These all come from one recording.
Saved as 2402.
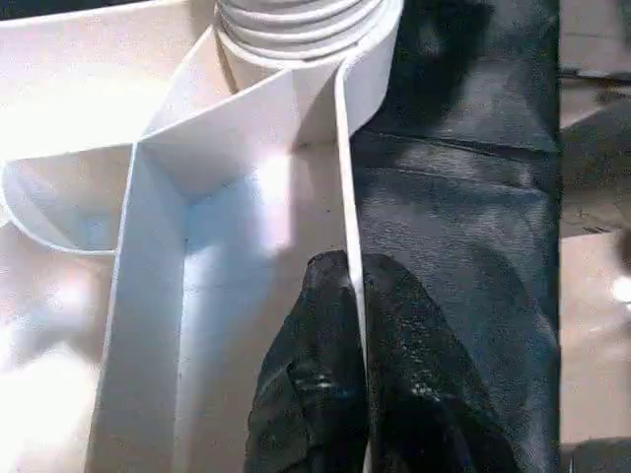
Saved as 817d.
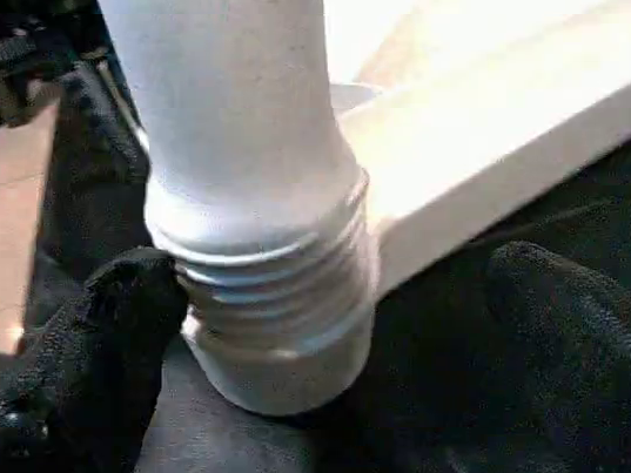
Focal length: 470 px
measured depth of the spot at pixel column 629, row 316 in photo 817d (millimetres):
67
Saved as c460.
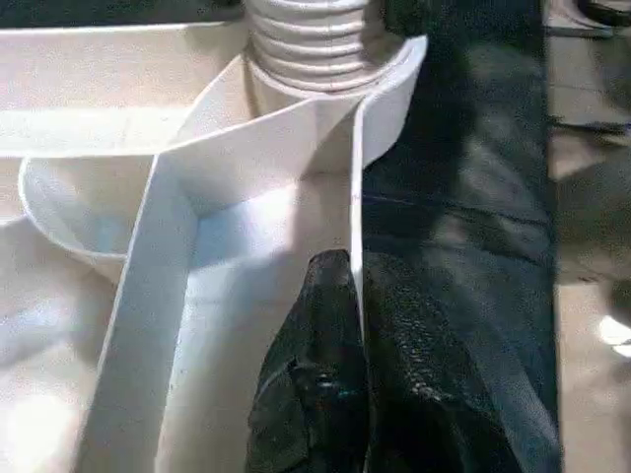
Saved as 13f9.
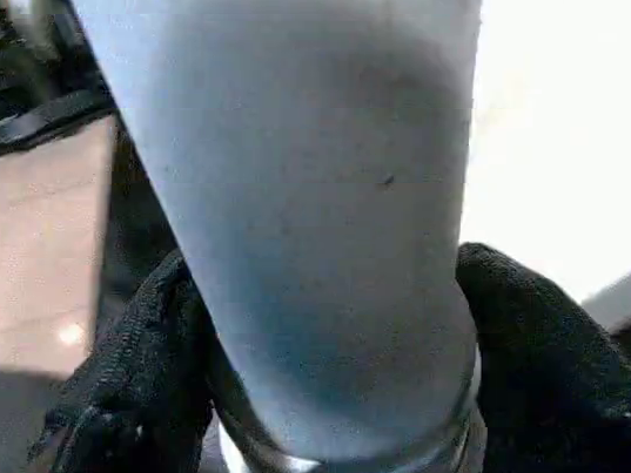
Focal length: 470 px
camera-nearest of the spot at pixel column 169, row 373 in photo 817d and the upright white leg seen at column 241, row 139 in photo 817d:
upright white leg seen at column 241, row 139 in photo 817d
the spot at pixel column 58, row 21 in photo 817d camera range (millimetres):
174
